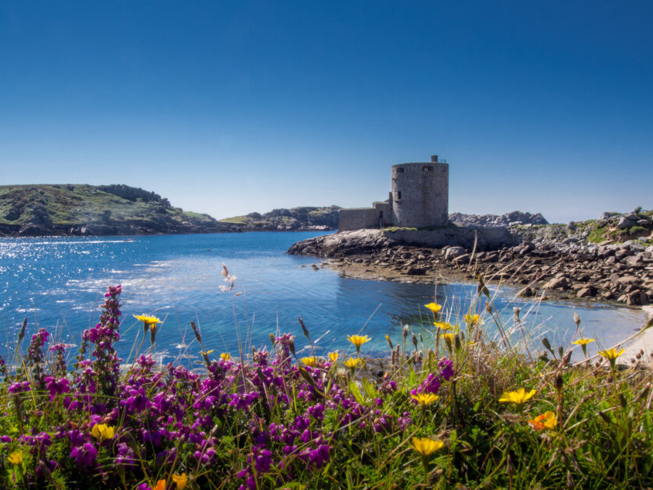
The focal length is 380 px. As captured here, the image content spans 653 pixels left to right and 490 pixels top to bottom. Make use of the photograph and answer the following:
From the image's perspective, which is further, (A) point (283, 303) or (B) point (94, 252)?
(B) point (94, 252)

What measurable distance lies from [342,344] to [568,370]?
327 inches

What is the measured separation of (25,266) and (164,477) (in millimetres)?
44591

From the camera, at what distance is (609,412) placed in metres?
2.21

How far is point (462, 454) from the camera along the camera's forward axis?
2065mm

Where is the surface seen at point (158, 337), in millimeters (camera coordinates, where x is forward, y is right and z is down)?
(12372, -5459, 2986)

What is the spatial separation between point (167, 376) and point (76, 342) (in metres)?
10.6

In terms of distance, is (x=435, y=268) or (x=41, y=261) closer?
(x=435, y=268)

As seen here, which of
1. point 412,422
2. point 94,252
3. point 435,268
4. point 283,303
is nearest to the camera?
point 412,422

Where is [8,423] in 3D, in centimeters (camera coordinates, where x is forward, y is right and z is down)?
(216, -181, 102)

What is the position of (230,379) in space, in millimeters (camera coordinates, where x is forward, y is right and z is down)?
(2531, -632, 890)

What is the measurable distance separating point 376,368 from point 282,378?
18.5ft

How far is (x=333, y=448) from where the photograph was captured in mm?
1737

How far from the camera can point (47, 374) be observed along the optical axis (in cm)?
335

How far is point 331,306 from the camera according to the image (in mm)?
17693

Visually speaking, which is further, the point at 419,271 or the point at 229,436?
the point at 419,271

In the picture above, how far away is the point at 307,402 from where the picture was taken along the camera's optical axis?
8.14 ft

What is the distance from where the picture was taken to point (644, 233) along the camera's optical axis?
28.2m

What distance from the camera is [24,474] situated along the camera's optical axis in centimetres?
152

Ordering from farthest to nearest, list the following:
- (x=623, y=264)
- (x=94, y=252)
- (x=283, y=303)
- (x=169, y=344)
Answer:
(x=94, y=252) → (x=623, y=264) → (x=283, y=303) → (x=169, y=344)

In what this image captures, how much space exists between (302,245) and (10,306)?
31.3 m

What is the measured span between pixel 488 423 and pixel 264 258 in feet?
135

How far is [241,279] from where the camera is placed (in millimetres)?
27419
